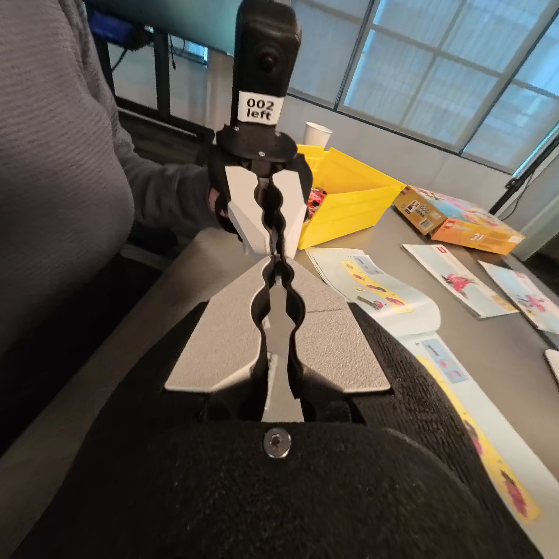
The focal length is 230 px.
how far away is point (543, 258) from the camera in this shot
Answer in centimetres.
293

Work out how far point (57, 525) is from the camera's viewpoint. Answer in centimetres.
4

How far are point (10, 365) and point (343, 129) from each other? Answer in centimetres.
321

